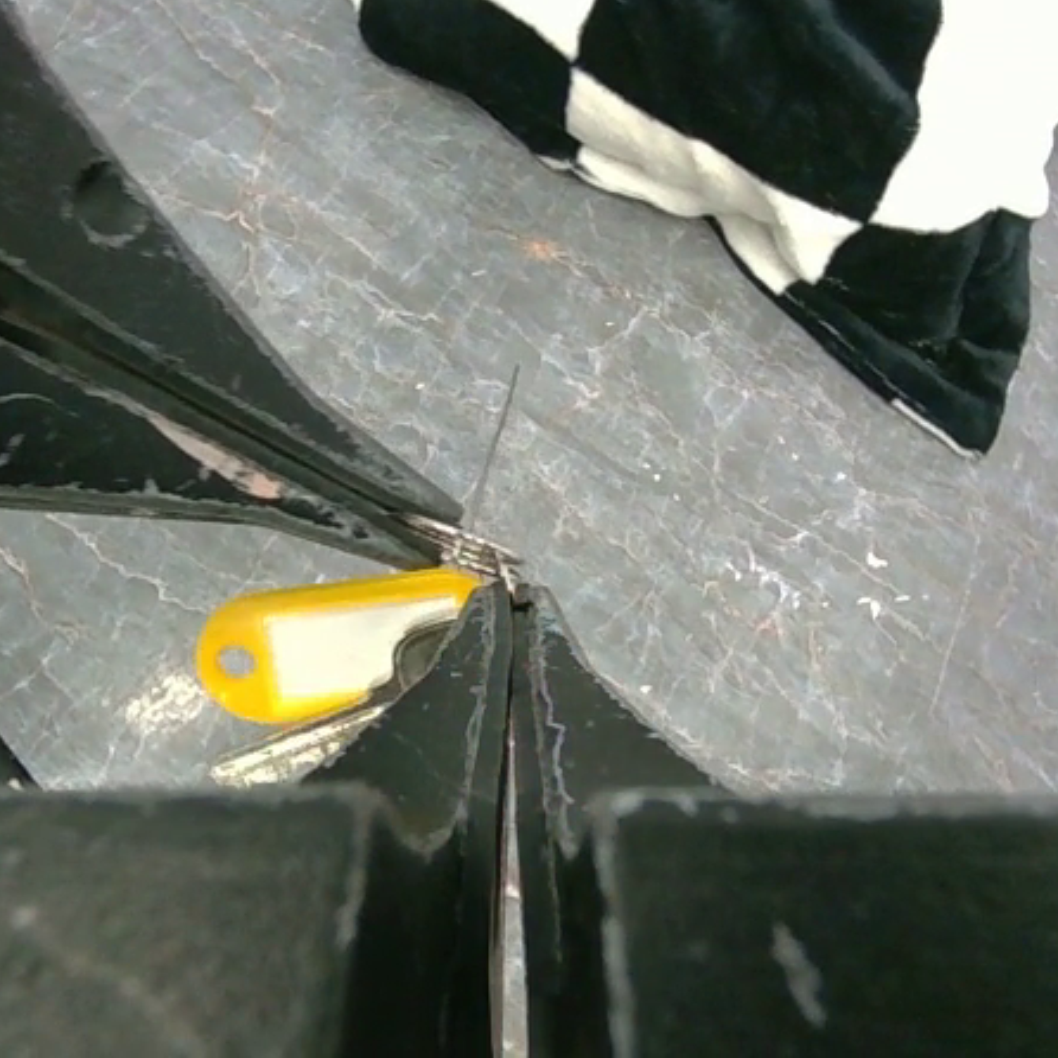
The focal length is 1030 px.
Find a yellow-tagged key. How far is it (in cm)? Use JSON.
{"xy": [295, 653], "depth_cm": 15.9}
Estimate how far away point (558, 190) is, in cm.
54.6
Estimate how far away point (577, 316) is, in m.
0.520
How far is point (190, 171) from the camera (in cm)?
49.8
